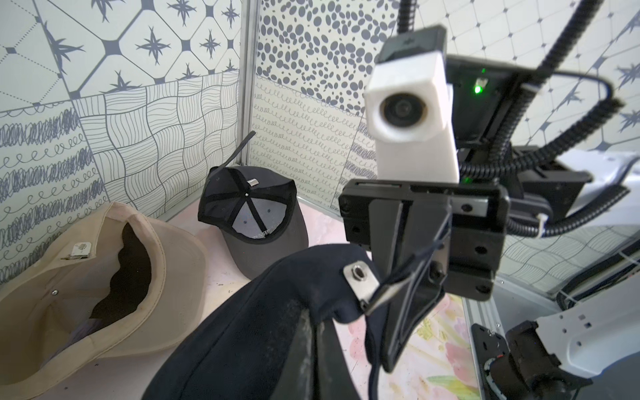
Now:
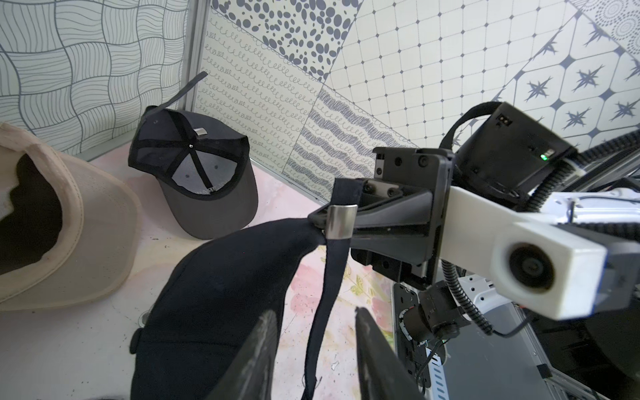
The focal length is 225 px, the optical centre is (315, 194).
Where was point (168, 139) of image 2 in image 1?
[228, 191]
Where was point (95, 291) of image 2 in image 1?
[175, 337]
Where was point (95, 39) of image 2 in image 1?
[173, 123]
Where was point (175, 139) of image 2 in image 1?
[233, 191]
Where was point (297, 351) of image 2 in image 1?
out of view
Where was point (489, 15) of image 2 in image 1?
[541, 10]
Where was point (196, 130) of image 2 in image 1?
[249, 182]
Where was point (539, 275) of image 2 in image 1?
moved
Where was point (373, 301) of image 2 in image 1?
[446, 347]
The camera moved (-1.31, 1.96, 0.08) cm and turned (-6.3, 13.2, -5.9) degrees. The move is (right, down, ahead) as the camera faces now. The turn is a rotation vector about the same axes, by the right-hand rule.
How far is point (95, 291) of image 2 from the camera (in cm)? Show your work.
Same point in image 1: (175, 337)
Lens distortion: small, but non-square pixels can throw off triangulation
Depth by eye ≈ 30.0 cm
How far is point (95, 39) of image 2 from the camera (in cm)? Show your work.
Same point in image 1: (173, 123)
Lens distortion: small, but non-square pixels can throw off triangulation
Depth by eye ≈ 37.4 cm
